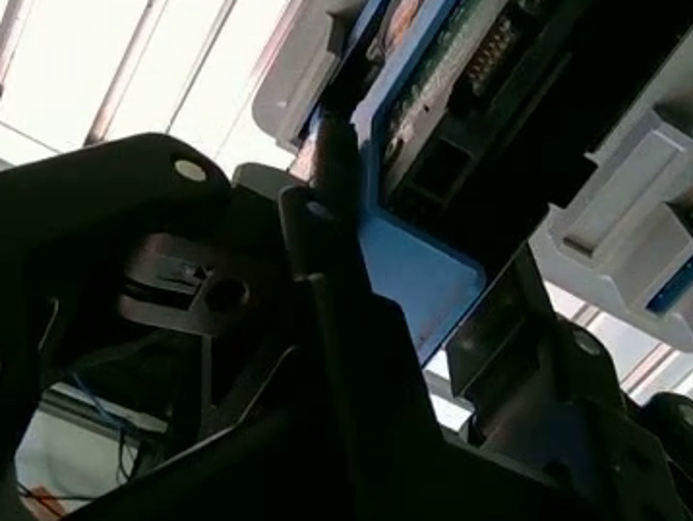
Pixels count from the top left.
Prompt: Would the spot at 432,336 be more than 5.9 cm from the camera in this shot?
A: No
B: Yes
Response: B

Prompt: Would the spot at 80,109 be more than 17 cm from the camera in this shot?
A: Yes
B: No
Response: A

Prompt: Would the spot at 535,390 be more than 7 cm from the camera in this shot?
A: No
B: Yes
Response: B

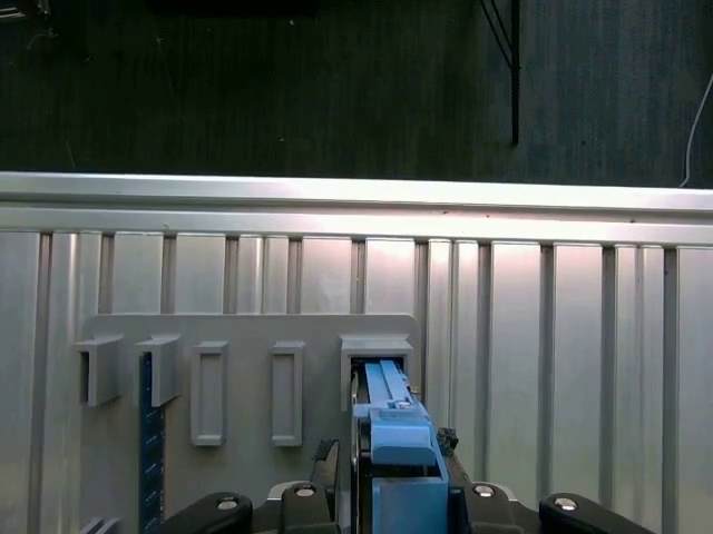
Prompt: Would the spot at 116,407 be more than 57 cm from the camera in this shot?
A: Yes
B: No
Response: B

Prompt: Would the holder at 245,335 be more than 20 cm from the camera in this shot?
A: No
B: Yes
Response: B

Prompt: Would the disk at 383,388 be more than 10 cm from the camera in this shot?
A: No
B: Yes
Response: B

